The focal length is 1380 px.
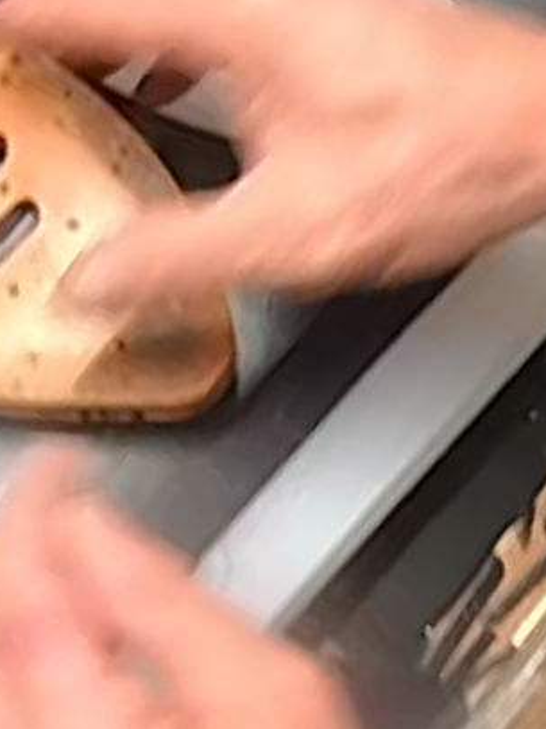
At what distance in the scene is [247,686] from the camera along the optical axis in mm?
287

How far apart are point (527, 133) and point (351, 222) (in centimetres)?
4.4

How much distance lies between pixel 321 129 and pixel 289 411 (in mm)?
100

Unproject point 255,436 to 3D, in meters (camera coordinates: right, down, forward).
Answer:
(-0.005, 0.020, 0.392)

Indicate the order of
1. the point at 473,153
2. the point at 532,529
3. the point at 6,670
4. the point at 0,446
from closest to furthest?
the point at 6,670, the point at 473,153, the point at 0,446, the point at 532,529

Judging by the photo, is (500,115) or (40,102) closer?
(500,115)

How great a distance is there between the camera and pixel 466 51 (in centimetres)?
32.4

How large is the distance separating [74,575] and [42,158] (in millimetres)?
139

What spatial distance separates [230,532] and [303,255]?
0.310ft

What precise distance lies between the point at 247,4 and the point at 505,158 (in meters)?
0.069

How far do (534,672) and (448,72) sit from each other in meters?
0.171

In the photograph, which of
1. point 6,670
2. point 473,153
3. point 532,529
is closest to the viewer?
point 6,670

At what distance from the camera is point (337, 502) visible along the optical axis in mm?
395

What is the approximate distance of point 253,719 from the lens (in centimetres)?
28.3

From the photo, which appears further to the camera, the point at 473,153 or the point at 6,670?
the point at 473,153

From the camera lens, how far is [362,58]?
32.2cm

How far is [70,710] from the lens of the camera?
0.269m

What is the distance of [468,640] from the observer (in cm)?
41.5

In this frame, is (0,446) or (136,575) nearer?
(136,575)

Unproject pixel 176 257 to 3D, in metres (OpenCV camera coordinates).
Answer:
(-0.023, -0.025, 0.330)

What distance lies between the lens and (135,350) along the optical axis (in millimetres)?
366

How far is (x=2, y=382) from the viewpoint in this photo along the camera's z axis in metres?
0.360

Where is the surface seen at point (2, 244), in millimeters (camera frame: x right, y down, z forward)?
(-73, -32, 374)
